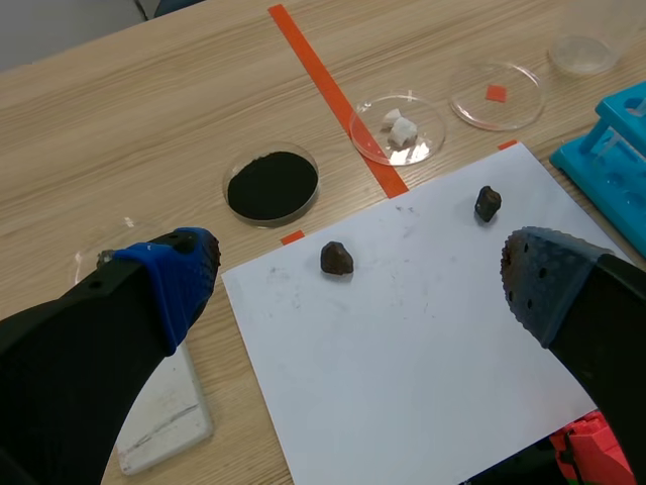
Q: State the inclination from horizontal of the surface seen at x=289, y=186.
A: 1°
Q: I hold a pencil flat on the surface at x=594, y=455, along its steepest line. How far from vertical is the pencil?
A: 5°
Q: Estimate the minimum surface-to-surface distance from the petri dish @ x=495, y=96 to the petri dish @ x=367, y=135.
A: 1.7 centimeters
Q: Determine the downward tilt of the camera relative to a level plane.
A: 61°
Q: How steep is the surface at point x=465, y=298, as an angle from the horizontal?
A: 1°
